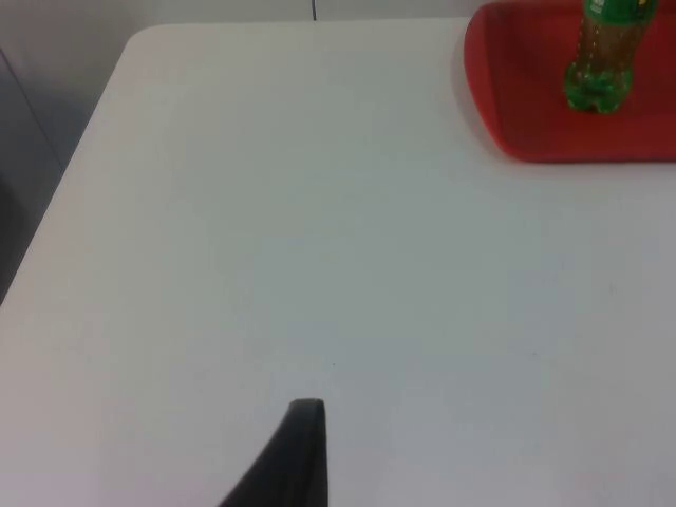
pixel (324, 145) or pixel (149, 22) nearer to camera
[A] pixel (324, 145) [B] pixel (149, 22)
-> A
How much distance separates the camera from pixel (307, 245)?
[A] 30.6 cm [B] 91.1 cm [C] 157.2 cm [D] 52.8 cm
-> D
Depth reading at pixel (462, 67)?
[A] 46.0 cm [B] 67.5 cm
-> B
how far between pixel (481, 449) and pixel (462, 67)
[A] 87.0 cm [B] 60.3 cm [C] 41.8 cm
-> C
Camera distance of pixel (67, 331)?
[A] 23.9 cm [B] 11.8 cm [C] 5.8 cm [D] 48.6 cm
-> D
